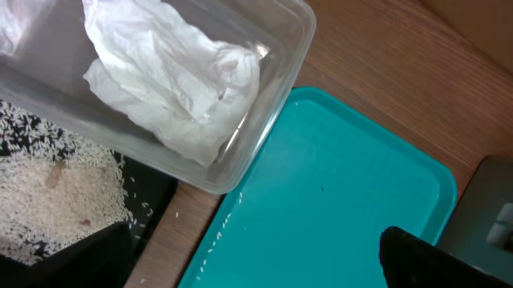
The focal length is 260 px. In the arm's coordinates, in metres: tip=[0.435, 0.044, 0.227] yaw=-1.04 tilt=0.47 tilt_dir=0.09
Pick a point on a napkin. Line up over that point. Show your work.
Napkin: at (173, 76)
Spot straight below the gripper: (222, 178)
Gap right in the image ≈ -0.044 m
Gap up in the image ≈ 0.094 m
Image right, in the arm's axes = (cos(yaw), sin(yaw)) = (cos(-1.04), sin(-1.04)) = (0.506, -0.862)
Image up, in the arm's axes = (-sin(yaw), cos(yaw)) = (0.862, 0.506)
Move = gap right · image right + gap up · image up = -0.044 · (0.506, -0.862) + 0.094 · (0.862, 0.506) = (0.059, 0.085) m
New position = tip + move = (0.435, 0.044) + (0.059, 0.085) = (0.494, 0.129) m
Distance to move = √(0.059² + 0.085²) = 0.103 m
Lined up already (within 0.02 m)? 0.103 ≥ 0.02, so no
